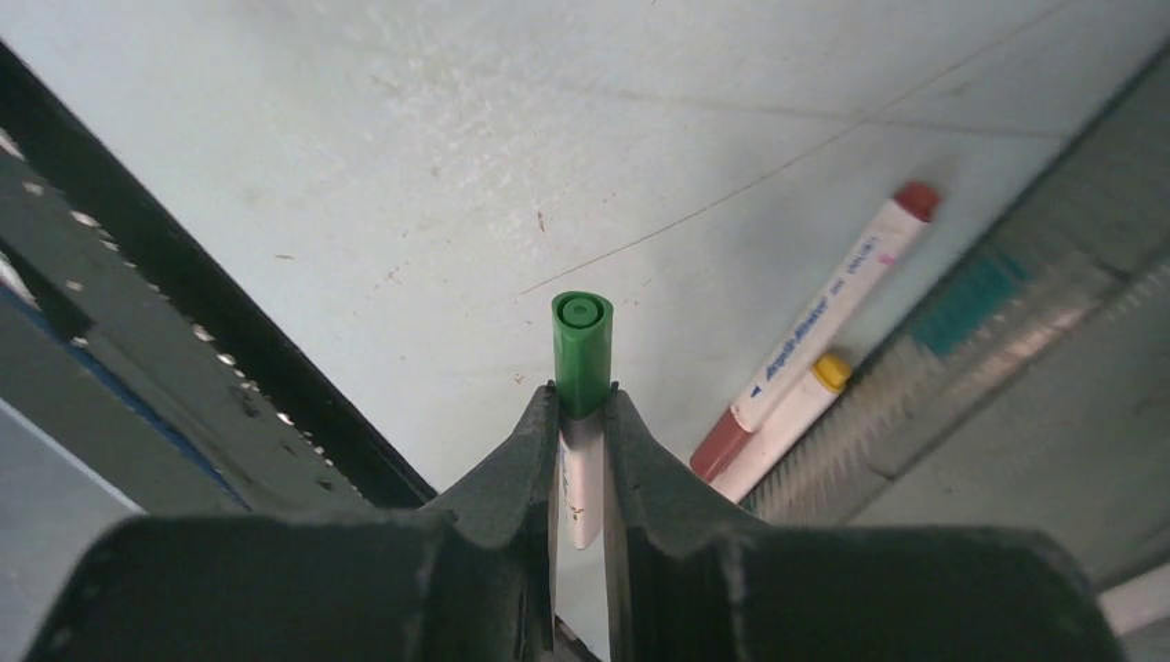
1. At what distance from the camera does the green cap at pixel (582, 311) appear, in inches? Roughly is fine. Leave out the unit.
5
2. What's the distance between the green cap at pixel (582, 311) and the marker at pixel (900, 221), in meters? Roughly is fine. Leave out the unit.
0.10
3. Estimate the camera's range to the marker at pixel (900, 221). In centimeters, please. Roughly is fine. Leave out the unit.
16
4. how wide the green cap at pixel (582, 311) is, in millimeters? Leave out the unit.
12
